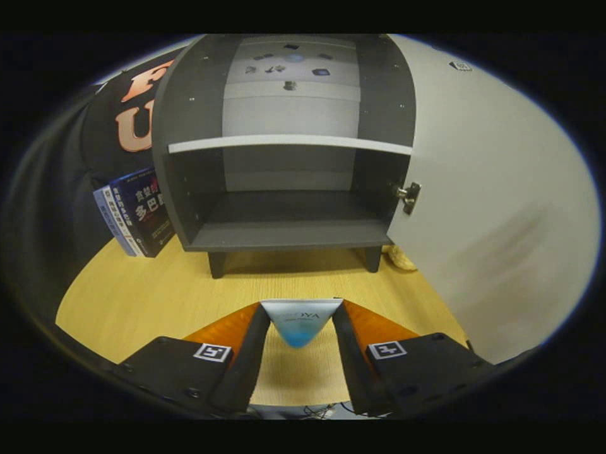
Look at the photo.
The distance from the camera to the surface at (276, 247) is 0.34 metres.
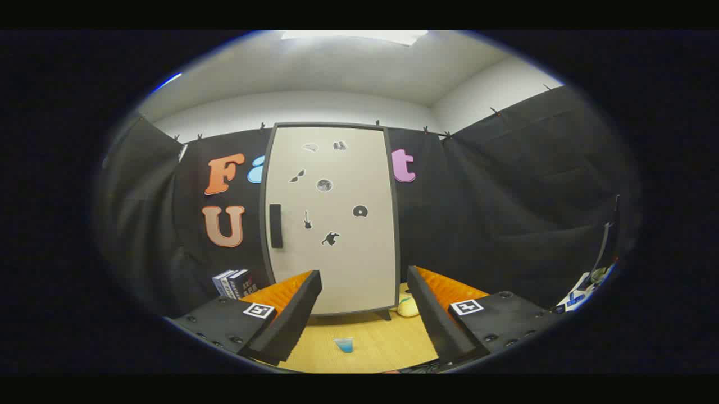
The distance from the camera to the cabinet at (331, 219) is 0.50 metres.
